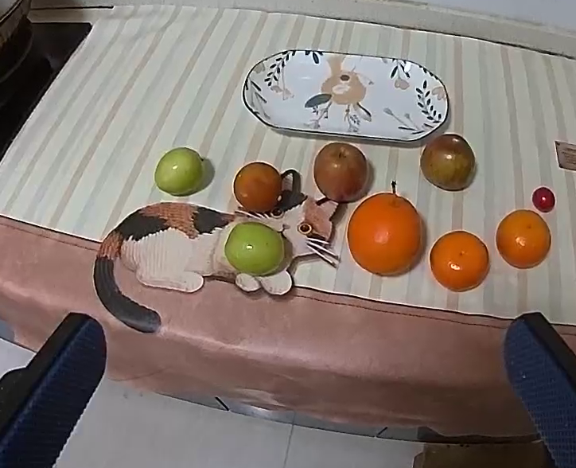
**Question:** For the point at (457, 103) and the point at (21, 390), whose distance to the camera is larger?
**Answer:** the point at (457, 103)

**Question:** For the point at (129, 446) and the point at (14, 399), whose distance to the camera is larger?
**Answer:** the point at (129, 446)

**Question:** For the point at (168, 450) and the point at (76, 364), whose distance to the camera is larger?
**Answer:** the point at (168, 450)

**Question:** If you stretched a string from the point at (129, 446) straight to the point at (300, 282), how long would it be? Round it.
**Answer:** 0.90m

